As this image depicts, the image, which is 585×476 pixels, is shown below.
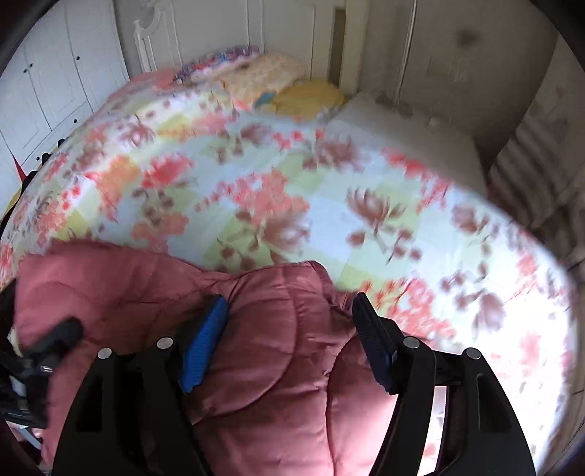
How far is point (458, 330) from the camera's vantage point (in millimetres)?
133

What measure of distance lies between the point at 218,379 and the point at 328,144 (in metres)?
0.244

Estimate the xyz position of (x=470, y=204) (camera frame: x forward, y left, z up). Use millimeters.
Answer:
(200, -205, 44)

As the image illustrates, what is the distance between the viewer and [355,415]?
88 millimetres

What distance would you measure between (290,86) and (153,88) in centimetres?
53.7

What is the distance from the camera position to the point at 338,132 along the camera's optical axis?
0.255 metres

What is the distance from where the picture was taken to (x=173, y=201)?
0.195 metres

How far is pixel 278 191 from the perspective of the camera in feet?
0.655

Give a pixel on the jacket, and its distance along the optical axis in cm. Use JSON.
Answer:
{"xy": [274, 366], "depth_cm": 9.8}

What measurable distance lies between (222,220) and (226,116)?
0.637ft

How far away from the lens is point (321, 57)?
2.127 ft

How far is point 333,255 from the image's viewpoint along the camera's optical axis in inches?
6.57

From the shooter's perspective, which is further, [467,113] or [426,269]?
[467,113]

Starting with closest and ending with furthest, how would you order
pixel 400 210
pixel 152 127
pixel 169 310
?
pixel 169 310, pixel 400 210, pixel 152 127

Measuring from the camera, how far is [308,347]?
4.24 inches

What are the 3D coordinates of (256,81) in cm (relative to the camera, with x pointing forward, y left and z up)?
(58.8, 11.9, 51.7)

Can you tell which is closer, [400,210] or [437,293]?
[437,293]

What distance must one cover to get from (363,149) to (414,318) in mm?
190
